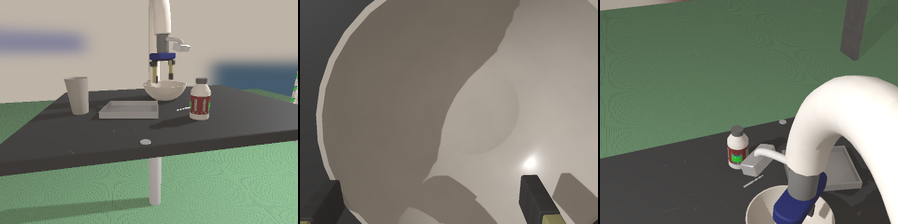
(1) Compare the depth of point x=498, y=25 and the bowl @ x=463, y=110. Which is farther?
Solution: bowl @ x=463, y=110
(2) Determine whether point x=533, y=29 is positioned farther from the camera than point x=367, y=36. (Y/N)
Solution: Y
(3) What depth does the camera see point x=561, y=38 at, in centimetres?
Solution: 14.3
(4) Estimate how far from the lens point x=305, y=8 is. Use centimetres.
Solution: 16.9
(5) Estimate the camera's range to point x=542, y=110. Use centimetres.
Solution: 18.1
